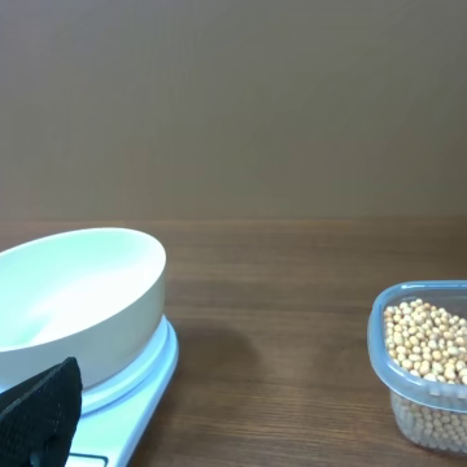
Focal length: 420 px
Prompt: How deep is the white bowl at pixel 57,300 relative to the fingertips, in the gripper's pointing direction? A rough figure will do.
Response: 25 centimetres

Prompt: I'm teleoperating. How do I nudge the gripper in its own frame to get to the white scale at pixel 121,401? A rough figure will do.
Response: 12 centimetres left, then 17 centimetres down, then 15 centimetres forward

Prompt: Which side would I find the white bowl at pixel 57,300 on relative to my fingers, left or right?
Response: left

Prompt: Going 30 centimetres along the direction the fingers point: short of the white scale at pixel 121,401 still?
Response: nope

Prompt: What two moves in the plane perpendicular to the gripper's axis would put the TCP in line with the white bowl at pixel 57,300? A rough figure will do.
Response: 21 centimetres left, then 15 centimetres down

